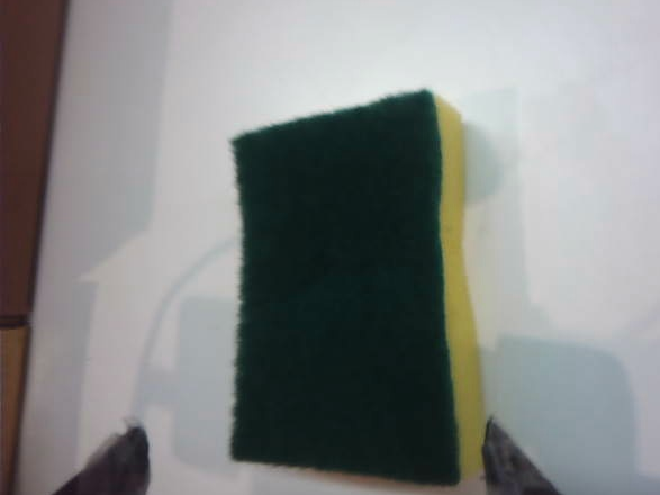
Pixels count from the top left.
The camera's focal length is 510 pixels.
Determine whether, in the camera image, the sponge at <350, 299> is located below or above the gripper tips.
In the camera image, the sponge at <350, 299> is above the gripper tips.
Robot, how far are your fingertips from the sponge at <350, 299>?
That's about 54 mm.
